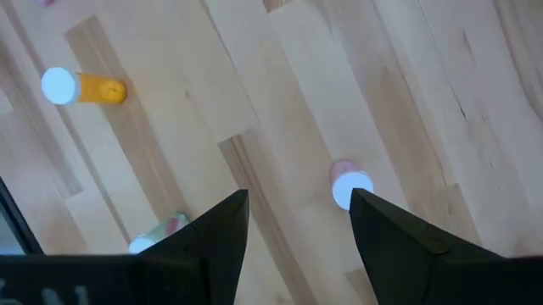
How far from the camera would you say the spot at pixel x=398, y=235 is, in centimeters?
It's roughly 7.1 cm from the lens.
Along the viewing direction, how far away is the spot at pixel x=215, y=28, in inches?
Looks like 9.1 in.
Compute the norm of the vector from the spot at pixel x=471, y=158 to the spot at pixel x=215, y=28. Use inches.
9.2 in
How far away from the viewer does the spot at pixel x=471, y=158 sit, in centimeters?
I'd say 21.6 cm.
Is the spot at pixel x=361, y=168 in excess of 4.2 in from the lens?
yes
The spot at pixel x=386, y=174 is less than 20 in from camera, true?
yes
